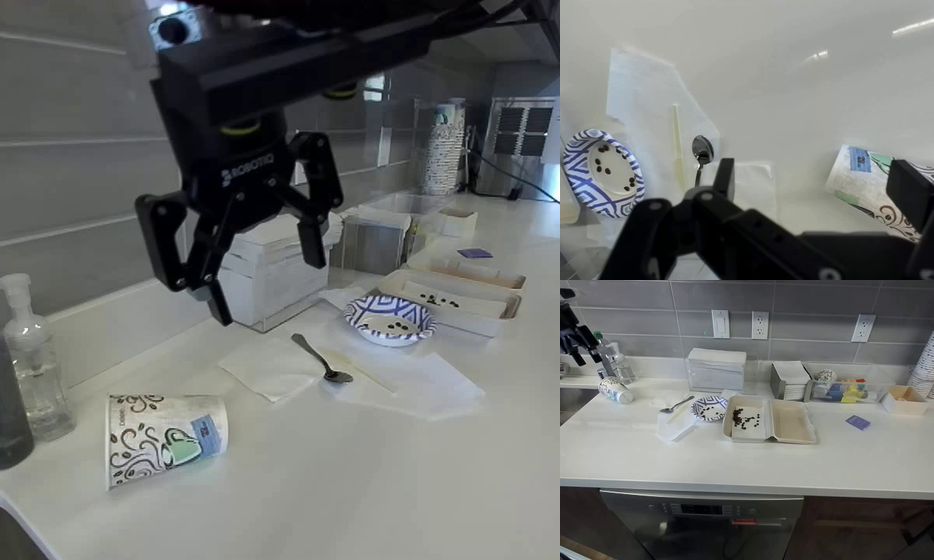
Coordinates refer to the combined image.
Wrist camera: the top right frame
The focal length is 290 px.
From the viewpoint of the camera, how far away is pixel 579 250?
601 mm

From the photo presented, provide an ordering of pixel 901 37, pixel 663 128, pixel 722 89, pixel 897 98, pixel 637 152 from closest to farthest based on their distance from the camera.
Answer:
pixel 901 37, pixel 897 98, pixel 722 89, pixel 663 128, pixel 637 152

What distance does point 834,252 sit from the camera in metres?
0.09

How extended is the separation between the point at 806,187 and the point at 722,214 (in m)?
0.31

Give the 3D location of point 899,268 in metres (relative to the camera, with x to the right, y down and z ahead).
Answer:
(0.043, 0.037, 0.080)

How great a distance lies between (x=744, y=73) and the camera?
0.37m

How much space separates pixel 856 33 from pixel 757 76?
12.4 cm

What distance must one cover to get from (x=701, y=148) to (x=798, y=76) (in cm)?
16.6

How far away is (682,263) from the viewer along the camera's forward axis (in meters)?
0.54

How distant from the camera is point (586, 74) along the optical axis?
1.464 feet

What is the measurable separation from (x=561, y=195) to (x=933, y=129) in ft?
2.04

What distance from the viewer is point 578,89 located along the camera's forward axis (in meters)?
0.46

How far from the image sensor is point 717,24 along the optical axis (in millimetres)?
357

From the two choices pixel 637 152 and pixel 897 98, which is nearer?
pixel 897 98

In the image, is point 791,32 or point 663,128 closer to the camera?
point 791,32

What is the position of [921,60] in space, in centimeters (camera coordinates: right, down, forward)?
(18.8, -8.6, 30.2)

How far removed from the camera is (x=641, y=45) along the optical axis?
15.74 inches

